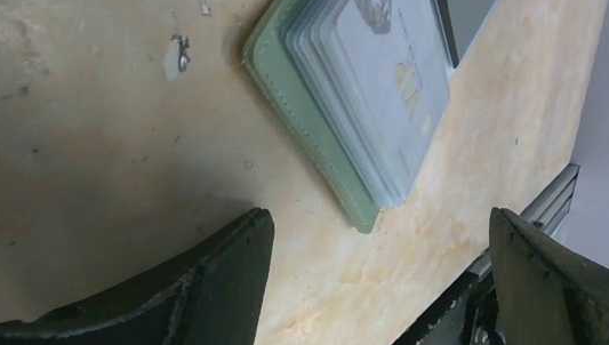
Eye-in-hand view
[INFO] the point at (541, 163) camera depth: 46 cm
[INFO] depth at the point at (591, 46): 52 cm
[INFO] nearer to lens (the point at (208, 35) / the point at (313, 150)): the point at (208, 35)
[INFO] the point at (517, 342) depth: 11 cm
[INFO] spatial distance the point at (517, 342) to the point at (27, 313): 11 cm
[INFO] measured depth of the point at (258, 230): 14 cm
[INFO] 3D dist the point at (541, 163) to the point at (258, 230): 41 cm
